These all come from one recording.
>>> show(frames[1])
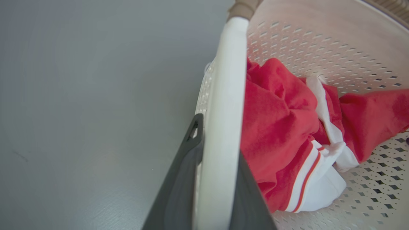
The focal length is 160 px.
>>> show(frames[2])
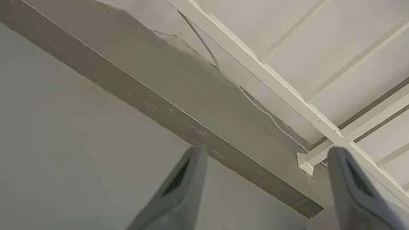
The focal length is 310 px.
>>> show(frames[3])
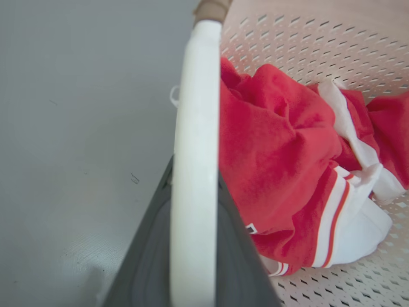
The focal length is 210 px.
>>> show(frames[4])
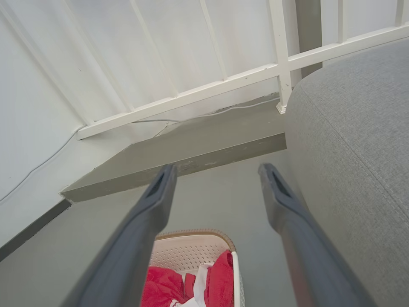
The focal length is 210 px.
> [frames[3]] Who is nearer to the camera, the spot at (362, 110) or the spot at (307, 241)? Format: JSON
{"value": "spot at (307, 241)"}
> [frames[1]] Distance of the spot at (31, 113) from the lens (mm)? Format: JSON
{"value_mm": 178}
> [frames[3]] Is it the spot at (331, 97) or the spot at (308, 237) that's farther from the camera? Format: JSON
{"value": "spot at (331, 97)"}
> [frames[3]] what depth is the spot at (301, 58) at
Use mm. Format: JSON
{"value_mm": 200}
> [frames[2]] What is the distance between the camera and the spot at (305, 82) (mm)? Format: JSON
{"value_mm": 1125}
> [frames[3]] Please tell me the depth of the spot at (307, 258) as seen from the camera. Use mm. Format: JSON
{"value_mm": 174}
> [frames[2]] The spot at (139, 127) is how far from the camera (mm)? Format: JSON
{"value_mm": 774}
